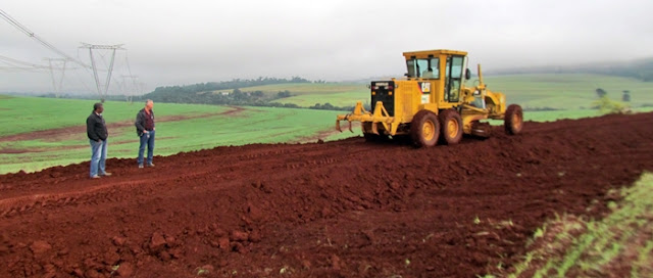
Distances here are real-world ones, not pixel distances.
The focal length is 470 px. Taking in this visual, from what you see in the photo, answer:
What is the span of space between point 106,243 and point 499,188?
6363 mm

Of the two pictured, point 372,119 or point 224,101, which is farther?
point 224,101

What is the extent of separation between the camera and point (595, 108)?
29.0 metres

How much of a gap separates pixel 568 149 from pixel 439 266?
29.0 ft

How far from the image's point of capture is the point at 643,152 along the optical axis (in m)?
10.7

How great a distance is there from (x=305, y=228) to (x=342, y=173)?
218cm

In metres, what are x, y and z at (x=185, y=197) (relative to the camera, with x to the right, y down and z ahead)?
(-2.15, 0.89, 7.09)

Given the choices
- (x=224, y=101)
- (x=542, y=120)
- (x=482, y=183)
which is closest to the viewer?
(x=482, y=183)

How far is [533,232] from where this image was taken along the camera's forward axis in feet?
16.3

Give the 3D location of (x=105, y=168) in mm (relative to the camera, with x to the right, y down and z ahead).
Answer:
(-4851, 639, 10227)

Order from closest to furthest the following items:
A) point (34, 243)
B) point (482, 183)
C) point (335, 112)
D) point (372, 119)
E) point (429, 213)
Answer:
1. point (34, 243)
2. point (429, 213)
3. point (482, 183)
4. point (372, 119)
5. point (335, 112)

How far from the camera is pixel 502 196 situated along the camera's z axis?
7.54m

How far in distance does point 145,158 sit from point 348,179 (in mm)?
5545

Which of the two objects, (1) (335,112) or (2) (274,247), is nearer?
(2) (274,247)

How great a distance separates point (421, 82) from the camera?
39.9 feet

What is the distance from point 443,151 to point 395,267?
6.44 meters

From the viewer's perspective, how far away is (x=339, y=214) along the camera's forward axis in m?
7.45

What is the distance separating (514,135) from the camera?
13.5 meters

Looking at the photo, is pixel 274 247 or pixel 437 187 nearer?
pixel 274 247

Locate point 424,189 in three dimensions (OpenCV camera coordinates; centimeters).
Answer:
(188, 97, 890)

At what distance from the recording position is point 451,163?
10.3 meters

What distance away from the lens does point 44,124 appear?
26.9m

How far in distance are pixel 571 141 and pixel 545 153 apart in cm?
170
